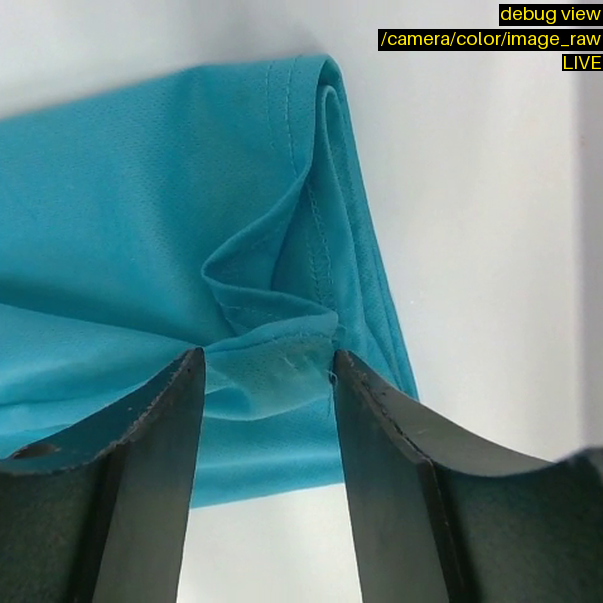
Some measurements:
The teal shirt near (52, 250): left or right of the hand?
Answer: left
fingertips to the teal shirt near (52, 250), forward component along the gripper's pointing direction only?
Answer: 63mm
